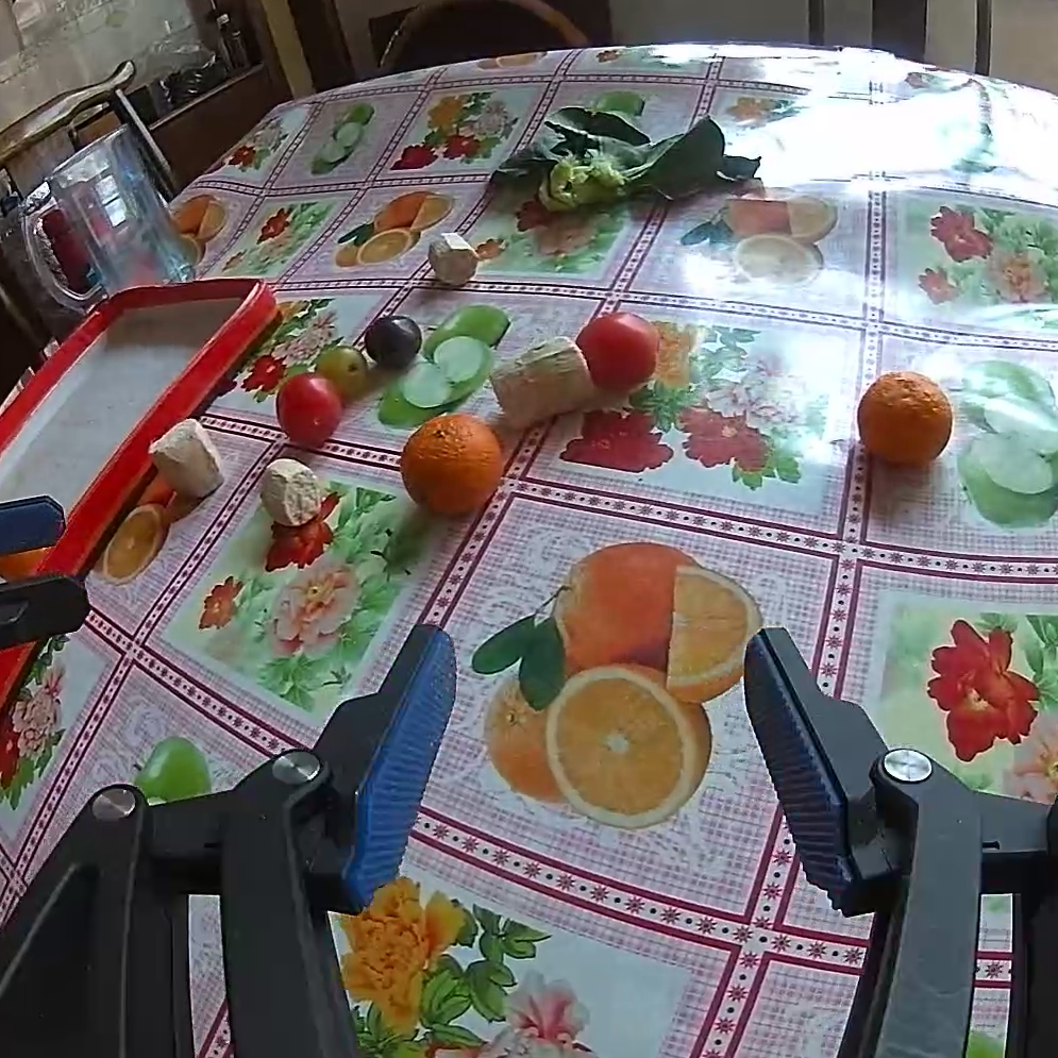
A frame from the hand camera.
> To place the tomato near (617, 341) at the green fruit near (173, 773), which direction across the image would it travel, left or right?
Left.
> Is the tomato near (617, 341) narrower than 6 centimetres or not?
Yes.
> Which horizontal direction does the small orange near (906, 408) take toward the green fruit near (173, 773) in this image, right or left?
Left.
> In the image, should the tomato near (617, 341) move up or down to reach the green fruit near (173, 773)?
Down.
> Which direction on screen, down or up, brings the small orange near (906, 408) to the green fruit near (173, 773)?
Down.
